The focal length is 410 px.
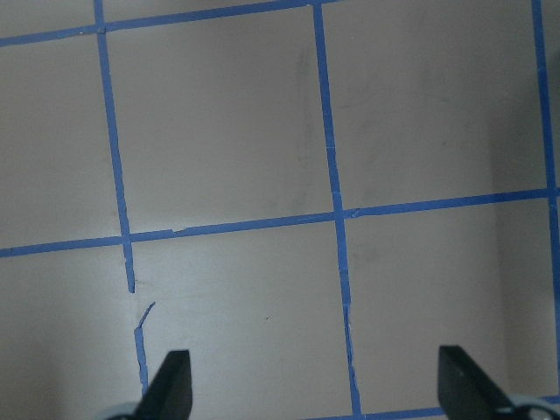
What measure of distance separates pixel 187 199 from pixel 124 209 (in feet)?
0.24

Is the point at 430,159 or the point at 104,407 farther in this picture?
the point at 104,407

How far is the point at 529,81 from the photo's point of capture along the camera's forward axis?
445mm

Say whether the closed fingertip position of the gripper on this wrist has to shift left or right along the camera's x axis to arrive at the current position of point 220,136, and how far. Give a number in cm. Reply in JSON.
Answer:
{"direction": "left", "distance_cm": 8.2}

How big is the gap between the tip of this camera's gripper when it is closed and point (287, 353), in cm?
33.4

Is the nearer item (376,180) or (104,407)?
(376,180)

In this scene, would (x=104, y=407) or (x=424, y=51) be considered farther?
(x=104, y=407)

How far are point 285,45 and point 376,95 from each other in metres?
0.12

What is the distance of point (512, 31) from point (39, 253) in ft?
1.94

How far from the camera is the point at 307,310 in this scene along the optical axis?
471mm

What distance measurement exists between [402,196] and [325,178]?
88 mm

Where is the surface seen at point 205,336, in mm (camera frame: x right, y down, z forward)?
(-90, 148, 478)

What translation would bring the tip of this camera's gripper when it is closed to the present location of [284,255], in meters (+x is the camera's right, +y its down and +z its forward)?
(-0.008, -0.005, 0.308)

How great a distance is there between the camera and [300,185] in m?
0.46

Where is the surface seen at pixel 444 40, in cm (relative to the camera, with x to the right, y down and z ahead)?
(17.9, -18.6, 44.5)

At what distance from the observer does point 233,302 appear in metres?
0.47

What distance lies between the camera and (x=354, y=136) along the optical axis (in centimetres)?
45.6

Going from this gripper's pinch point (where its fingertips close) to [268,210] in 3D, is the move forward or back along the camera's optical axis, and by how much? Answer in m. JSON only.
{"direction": "forward", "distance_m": 0.305}

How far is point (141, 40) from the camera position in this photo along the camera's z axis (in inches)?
18.00

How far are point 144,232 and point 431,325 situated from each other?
348 millimetres

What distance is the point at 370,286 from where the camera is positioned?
0.47m

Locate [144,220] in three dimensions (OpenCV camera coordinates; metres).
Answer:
(-0.159, 0.012, 0.471)

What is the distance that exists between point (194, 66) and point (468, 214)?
1.148 feet

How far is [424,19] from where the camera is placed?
444 millimetres

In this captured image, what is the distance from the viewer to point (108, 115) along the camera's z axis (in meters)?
0.46
